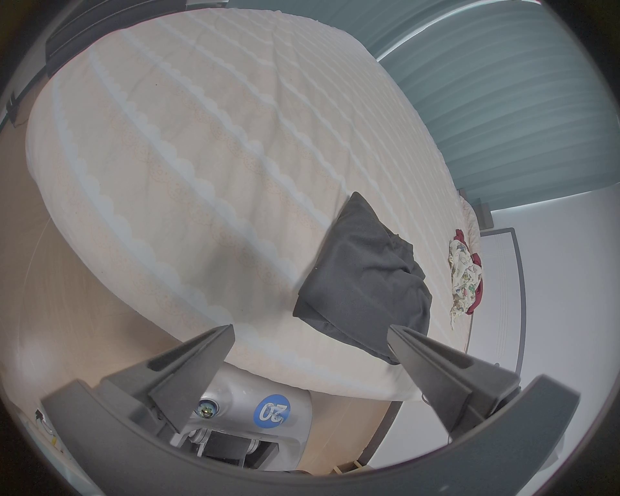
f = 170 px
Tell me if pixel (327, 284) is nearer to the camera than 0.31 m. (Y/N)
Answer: Y
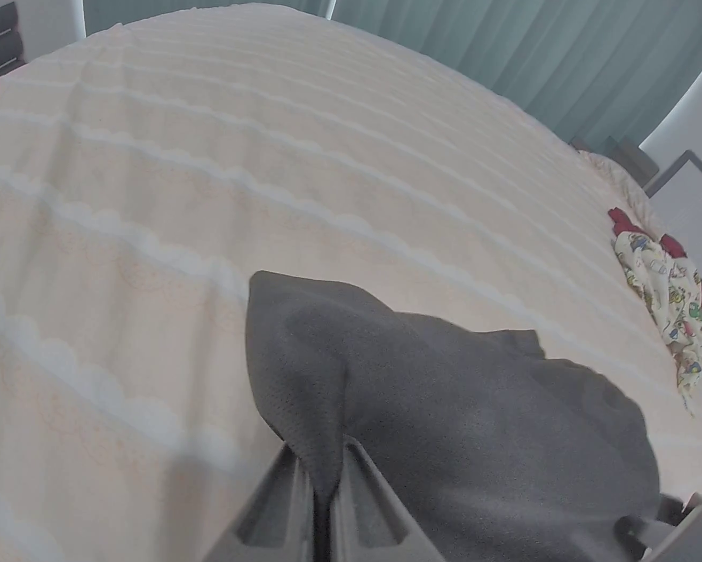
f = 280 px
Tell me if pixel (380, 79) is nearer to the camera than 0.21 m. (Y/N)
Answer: N
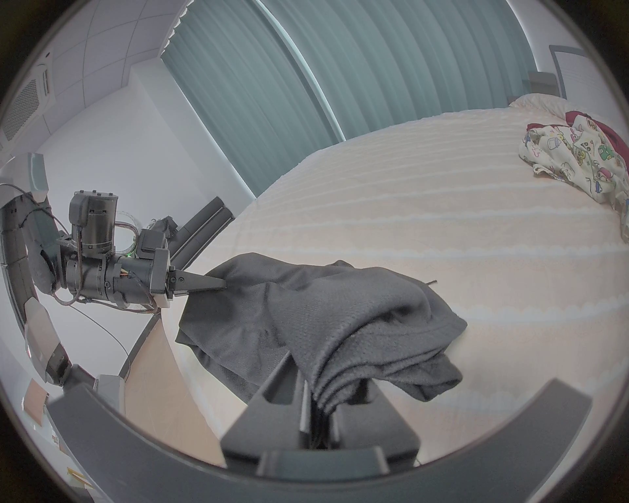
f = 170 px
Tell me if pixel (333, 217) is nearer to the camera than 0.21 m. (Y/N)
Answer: N
